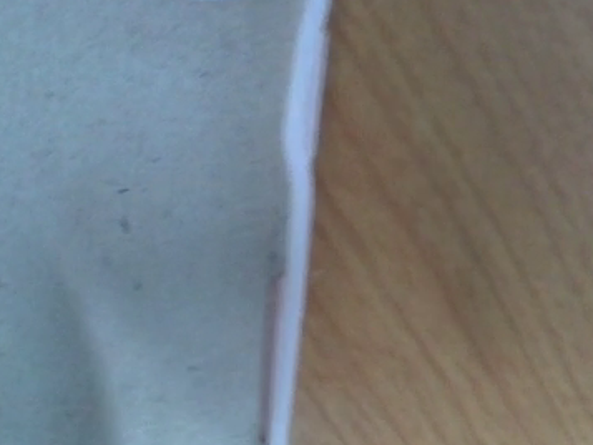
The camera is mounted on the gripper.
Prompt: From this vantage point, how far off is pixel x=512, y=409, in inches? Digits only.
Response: 4.8

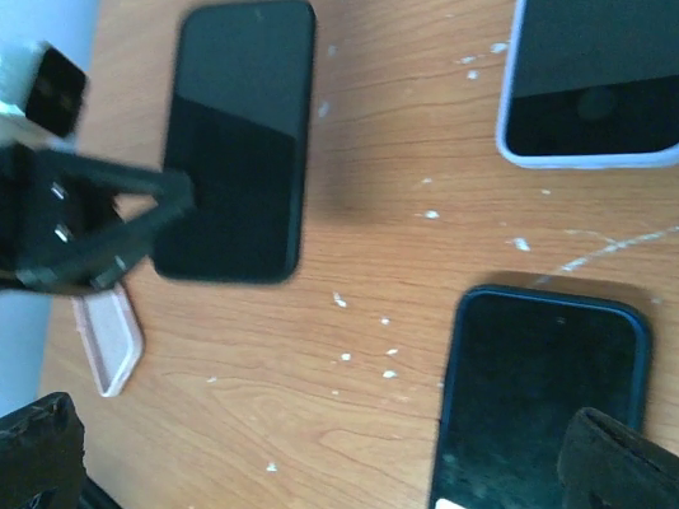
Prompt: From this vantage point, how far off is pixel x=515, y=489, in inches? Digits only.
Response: 7.8

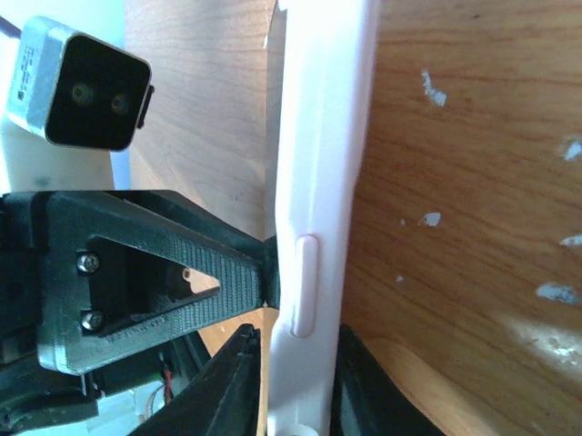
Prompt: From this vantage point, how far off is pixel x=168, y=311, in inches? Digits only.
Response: 4.8

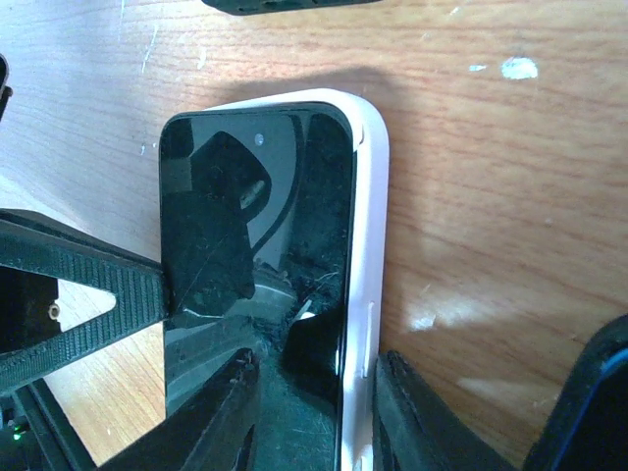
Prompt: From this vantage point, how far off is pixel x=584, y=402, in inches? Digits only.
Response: 2.4

